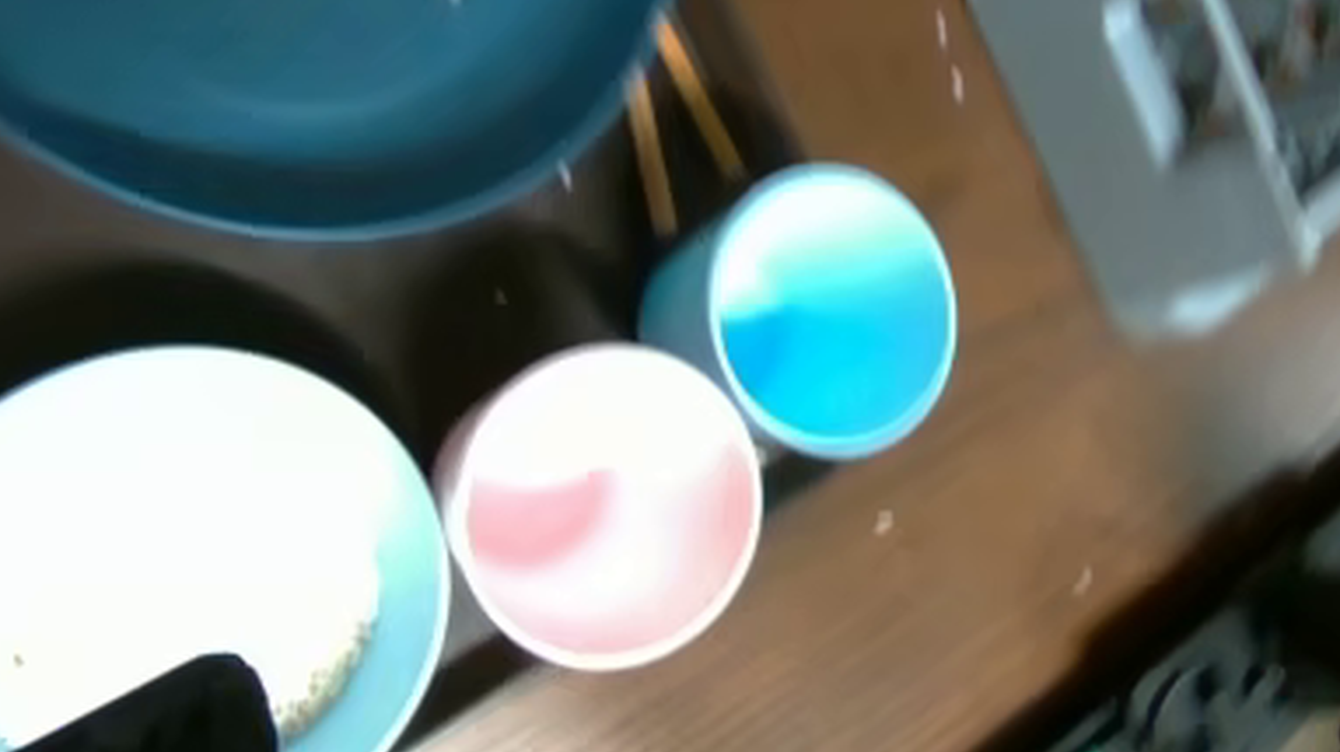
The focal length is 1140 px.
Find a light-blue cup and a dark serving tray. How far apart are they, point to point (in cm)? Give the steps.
Light-blue cup: at (799, 299), depth ≈ 35.3 cm
Dark serving tray: at (8, 278), depth ≈ 28.6 cm
Offset in the image plane ≈ 20.0 cm
Depth offset = 35.3 − 28.6 = 6.7 cm
Straight-line distance = √(offset in the image plane² + depth offset²) = √(20.0² + 6.7²) = 21.1 cm
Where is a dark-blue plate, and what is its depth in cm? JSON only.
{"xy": [295, 40], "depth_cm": 32.2}
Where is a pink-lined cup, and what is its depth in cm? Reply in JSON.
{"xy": [596, 480], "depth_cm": 33.2}
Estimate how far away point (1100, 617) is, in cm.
46.5
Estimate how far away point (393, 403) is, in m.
0.331
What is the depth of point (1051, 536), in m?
0.455
